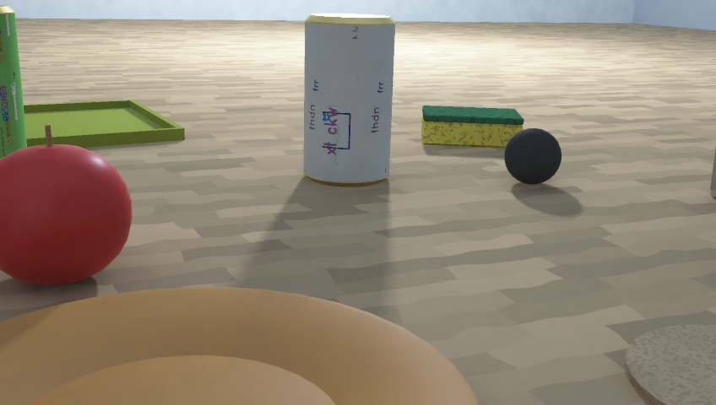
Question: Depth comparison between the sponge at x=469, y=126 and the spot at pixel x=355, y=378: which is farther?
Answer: sponge at x=469, y=126

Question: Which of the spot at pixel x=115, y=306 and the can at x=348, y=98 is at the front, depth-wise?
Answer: spot at pixel x=115, y=306

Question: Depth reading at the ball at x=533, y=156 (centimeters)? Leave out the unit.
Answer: 57.2

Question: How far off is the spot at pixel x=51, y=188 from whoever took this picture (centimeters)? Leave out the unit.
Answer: 34.5

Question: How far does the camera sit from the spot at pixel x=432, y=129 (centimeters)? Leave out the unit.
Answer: 72.4

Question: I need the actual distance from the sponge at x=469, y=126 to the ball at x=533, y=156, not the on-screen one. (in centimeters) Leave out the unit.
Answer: 15.5

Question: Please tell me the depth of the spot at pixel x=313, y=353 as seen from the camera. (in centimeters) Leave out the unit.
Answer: 29.8

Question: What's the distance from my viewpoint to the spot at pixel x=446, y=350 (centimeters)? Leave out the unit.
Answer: 32.2

